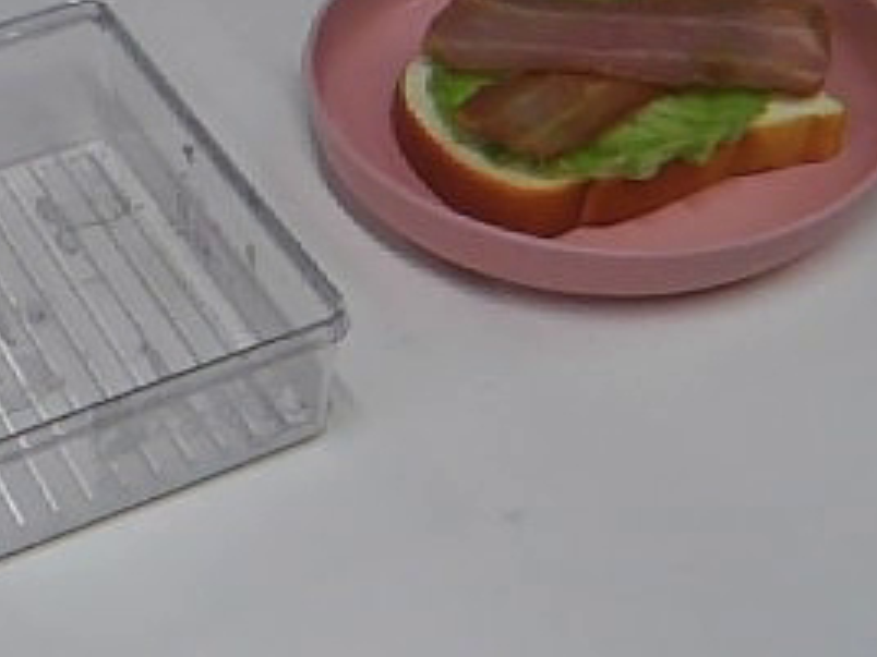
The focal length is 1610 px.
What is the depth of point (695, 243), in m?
0.538
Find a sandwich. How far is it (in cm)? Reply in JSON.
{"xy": [571, 96], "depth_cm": 54.6}
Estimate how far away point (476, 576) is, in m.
0.458
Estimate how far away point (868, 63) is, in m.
0.570
